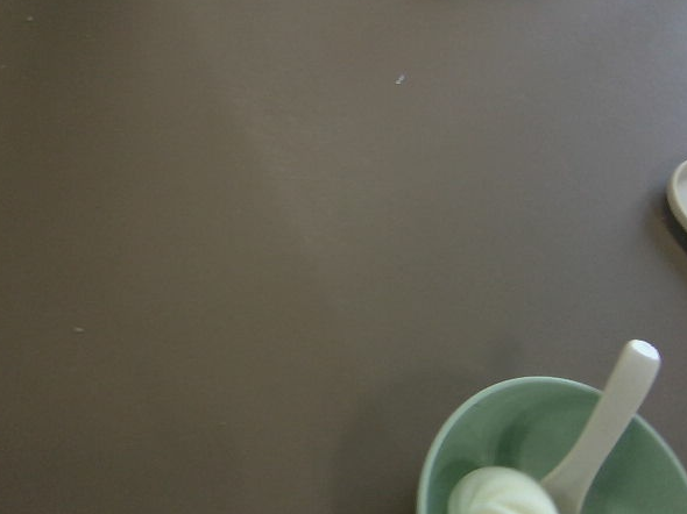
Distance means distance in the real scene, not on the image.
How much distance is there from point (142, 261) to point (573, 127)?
1.033 ft

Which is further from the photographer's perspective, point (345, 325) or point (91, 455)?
point (345, 325)

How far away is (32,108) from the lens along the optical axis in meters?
0.352

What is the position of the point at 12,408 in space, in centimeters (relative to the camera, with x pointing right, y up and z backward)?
(-17.3, -7.9, -27.8)

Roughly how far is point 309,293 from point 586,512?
0.189m

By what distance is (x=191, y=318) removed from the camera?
0.309 meters

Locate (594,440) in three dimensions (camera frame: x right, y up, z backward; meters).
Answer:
(0.120, -0.088, -0.258)

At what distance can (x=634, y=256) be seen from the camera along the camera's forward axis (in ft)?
1.189

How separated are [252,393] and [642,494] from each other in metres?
0.202

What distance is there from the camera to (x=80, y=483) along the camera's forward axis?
26.8 centimetres

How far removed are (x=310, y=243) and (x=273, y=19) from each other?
0.188 metres

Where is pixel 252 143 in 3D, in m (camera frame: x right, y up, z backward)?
(-0.061, 0.076, -0.362)

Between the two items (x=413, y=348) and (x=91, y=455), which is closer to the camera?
(x=91, y=455)

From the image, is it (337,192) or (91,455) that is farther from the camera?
(337,192)

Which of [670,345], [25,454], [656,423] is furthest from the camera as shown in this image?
[670,345]

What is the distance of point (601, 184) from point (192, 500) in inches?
13.03

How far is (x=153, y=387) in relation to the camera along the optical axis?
11.46 inches

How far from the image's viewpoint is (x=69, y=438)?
27.6 cm

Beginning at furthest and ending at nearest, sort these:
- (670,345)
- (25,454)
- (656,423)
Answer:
(670,345)
(656,423)
(25,454)

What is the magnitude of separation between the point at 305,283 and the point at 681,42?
38.4 cm

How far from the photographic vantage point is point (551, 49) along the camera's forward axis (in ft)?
1.417

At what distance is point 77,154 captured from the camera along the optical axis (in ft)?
1.123

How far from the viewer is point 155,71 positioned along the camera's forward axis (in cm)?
37.6
